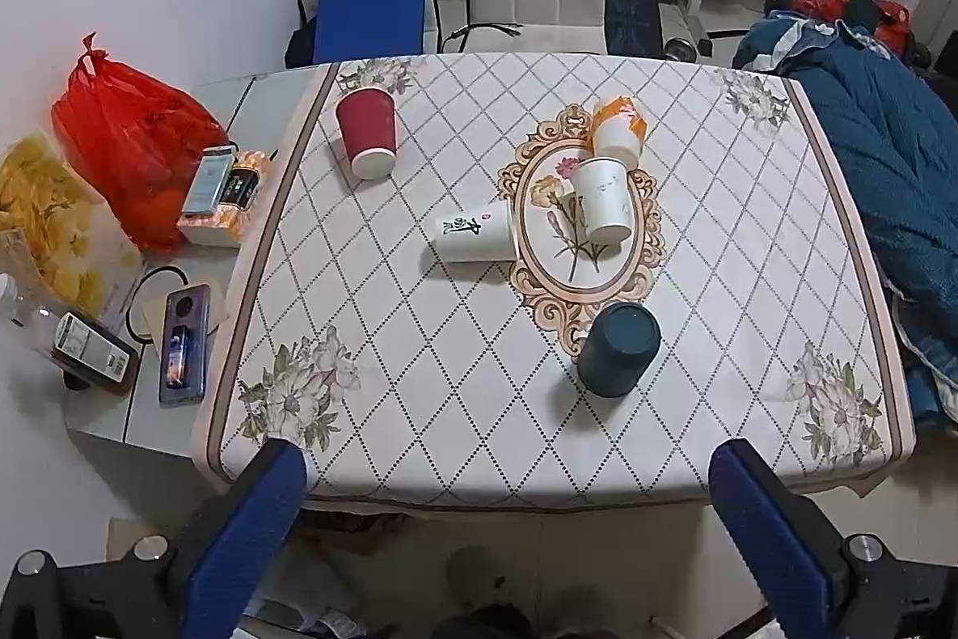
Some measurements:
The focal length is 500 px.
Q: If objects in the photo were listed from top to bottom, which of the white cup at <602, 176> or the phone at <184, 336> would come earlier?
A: the white cup
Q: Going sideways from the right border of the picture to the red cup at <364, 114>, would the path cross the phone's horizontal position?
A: no
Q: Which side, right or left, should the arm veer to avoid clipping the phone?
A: right
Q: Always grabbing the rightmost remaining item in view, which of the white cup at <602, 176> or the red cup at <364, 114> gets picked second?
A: the red cup
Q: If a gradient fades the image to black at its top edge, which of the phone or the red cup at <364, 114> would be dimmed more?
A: the red cup
